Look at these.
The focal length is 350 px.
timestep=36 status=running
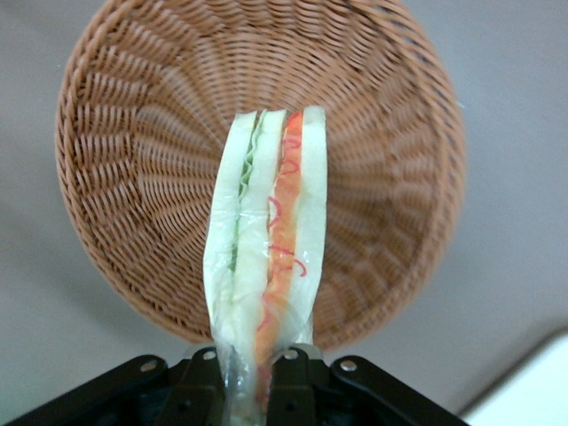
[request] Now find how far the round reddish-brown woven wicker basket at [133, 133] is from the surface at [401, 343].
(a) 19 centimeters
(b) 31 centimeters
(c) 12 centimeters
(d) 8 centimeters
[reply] (b) 31 centimeters
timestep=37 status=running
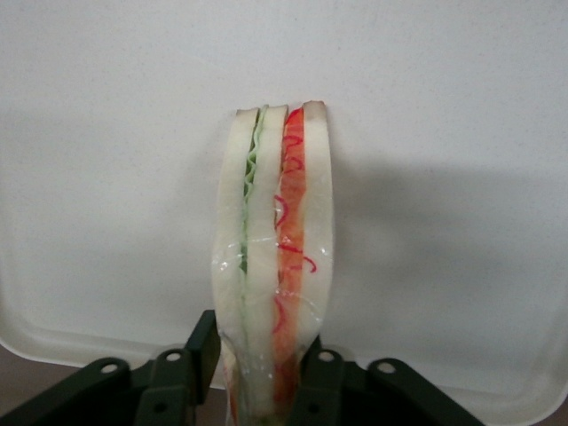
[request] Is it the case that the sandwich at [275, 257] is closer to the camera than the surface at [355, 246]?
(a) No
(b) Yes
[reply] (b) Yes
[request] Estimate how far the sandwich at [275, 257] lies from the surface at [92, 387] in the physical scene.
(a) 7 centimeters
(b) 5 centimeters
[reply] (a) 7 centimeters
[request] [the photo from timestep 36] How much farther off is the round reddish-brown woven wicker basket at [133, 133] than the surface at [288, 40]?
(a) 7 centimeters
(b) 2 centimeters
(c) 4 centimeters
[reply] (c) 4 centimeters
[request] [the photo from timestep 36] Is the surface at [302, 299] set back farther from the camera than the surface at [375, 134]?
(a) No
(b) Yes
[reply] (a) No
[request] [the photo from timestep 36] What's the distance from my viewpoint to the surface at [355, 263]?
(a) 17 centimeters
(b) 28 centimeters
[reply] (b) 28 centimeters
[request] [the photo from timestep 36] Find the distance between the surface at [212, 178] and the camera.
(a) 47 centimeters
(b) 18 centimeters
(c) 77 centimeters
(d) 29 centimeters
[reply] (d) 29 centimeters
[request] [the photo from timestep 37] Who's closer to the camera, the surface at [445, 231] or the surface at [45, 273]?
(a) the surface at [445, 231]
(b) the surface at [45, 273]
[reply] (a) the surface at [445, 231]
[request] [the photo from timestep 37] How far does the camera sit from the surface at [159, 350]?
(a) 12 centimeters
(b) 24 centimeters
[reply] (b) 24 centimeters
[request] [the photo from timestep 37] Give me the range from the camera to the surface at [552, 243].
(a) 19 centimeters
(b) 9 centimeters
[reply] (a) 19 centimeters
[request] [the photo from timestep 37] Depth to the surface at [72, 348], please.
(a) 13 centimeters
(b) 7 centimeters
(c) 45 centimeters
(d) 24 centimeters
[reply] (d) 24 centimeters
